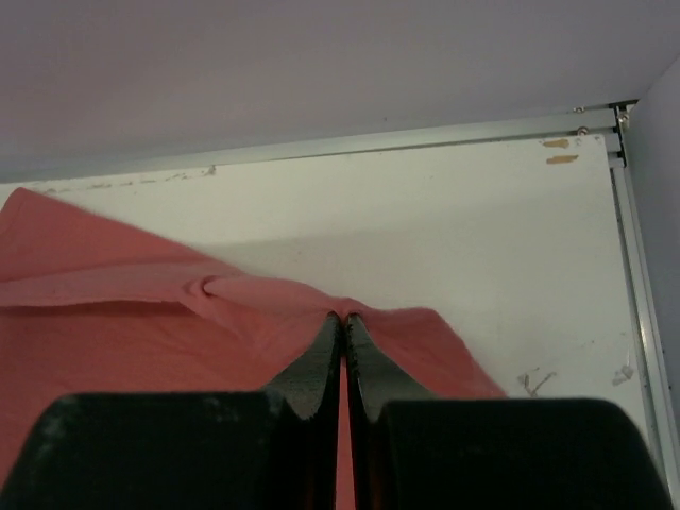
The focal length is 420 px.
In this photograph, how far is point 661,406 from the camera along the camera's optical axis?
38.1 centimetres

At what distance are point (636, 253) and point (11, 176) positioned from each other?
0.77 meters

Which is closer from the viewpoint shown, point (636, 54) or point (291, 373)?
point (291, 373)

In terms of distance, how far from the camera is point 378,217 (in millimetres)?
461

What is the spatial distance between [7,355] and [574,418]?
0.62 metres

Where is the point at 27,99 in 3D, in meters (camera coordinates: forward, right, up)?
(0.409, -0.318, 0.161)

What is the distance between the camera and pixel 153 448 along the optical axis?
0.104 ft

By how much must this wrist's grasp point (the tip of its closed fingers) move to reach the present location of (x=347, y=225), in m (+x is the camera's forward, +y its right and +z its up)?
(0.315, 0.001, 0.058)

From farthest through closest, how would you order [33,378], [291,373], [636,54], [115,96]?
[33,378] → [115,96] → [636,54] → [291,373]

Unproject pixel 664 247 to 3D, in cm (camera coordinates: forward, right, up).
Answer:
(39.4, 30.2, 1.4)

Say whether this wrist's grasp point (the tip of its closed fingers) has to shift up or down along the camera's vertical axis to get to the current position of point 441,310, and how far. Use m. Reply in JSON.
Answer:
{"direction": "down", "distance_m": 0.032}

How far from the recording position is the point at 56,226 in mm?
524

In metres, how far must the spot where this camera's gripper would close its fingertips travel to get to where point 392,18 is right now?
0.27

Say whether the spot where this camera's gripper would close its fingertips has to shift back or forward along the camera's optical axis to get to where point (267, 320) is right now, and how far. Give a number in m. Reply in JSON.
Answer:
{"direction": "forward", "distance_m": 0.254}

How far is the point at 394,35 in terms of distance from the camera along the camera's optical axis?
34.1 centimetres

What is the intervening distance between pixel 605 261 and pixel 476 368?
0.17 metres

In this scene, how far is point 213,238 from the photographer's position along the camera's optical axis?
48.9 cm

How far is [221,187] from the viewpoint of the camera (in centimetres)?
50.2

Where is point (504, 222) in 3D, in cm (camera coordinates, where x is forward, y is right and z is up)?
(43.6, 16.3, 4.1)

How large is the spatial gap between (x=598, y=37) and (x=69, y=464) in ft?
1.45

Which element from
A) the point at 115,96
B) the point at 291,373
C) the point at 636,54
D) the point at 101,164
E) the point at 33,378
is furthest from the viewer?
the point at 101,164

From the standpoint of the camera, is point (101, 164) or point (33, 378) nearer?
point (33, 378)

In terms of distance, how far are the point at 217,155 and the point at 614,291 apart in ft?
1.52

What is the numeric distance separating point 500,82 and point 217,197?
335 mm

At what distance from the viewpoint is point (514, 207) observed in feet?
1.43

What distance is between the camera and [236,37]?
338mm
